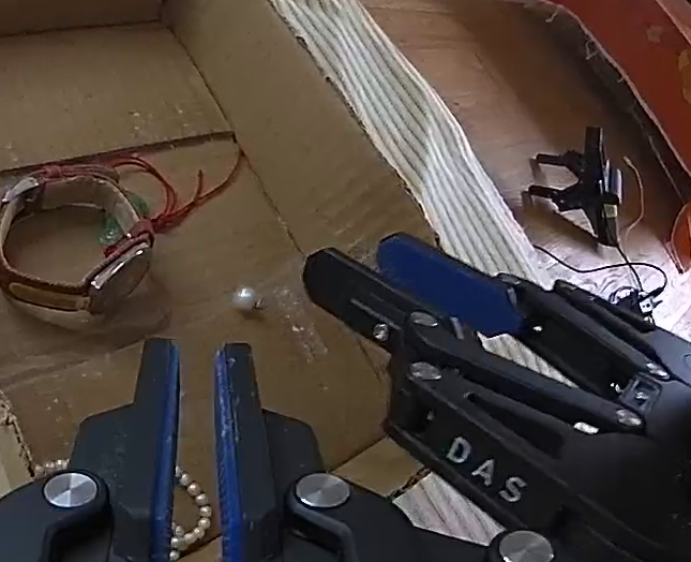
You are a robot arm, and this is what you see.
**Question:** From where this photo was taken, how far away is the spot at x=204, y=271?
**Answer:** It's about 26.7 cm away.

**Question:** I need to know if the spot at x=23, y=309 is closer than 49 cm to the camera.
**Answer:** Yep

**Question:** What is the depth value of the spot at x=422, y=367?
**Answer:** About 15.4 cm from the camera.

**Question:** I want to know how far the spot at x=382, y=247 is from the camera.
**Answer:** Estimated at 23.4 cm.

